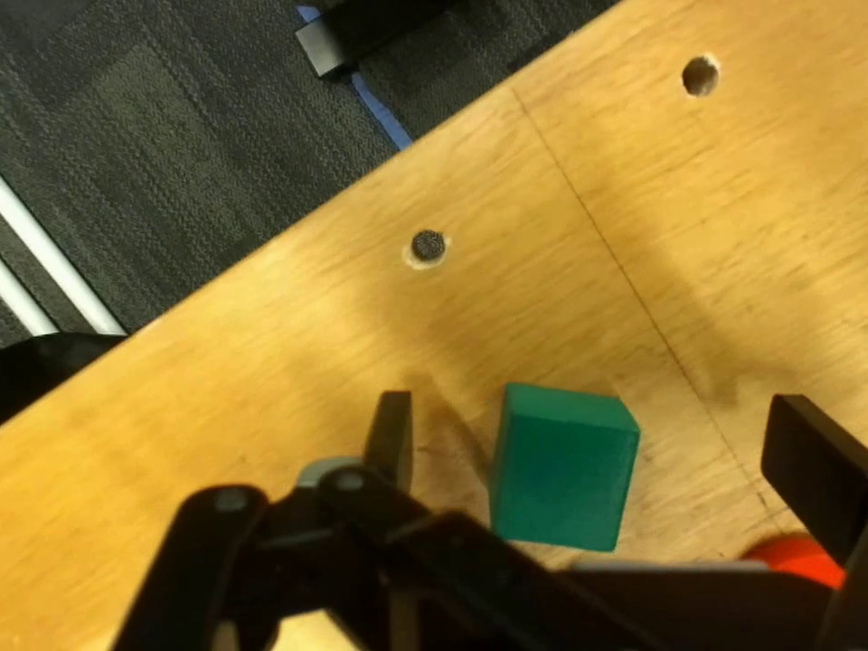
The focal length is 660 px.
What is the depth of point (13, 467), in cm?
18.7
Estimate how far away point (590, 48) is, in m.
0.162
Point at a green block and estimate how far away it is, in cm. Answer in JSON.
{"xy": [564, 474], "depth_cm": 16.2}
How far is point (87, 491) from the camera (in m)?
0.188
